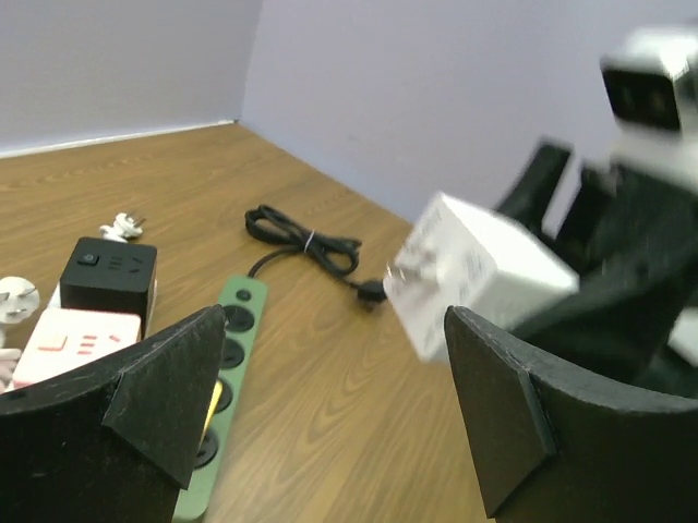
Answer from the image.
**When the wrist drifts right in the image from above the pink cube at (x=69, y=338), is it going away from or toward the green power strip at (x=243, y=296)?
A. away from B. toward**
B

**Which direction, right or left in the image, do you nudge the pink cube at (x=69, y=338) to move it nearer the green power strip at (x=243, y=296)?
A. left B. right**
B

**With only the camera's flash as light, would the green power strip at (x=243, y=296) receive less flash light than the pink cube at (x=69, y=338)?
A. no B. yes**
B

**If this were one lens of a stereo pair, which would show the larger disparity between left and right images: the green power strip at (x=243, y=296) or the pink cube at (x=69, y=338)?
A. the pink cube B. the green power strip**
A

